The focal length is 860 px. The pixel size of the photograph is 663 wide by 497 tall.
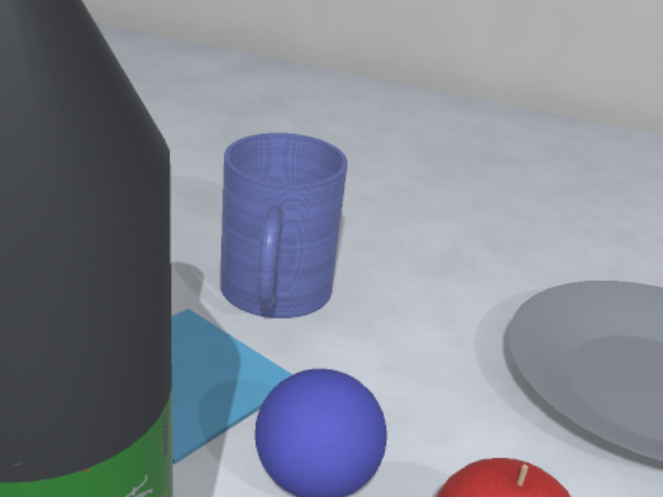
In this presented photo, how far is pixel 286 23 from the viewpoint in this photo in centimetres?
100.4

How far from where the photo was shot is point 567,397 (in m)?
0.52

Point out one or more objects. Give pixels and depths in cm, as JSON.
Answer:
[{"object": "ball", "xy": [320, 434], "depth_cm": 40.0}, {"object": "bottle", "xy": [17, 319], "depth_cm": 20.0}, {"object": "mug", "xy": [283, 210], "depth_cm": 53.3}]

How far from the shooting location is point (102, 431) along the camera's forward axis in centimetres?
23.1

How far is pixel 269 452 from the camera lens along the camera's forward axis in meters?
0.41

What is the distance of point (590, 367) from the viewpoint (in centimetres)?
55.6

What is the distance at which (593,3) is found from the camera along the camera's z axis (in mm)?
888

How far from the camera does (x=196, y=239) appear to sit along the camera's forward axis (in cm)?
65.3
